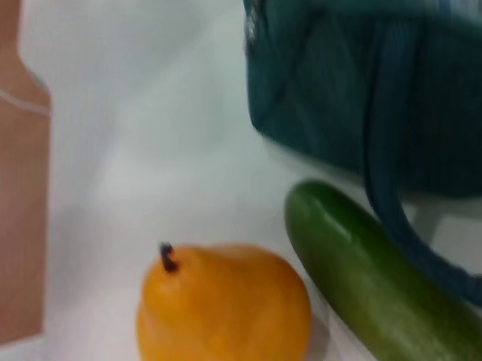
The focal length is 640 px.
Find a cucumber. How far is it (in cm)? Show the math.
Location: (406, 321)
Edge pixels: (354, 332), (413, 268)
Size in the image = √((413 - 354)² + (332 - 268)²) = 87 px
True size ≈ 4.0 cm
Depth = focal length · true size / size in the image = 640 · 4.0 / 87 = 29.4 cm
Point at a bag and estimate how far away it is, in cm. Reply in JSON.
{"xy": [394, 90], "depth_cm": 25.3}
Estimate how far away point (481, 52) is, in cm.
24.3
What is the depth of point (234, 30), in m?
0.477
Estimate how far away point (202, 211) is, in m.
0.372
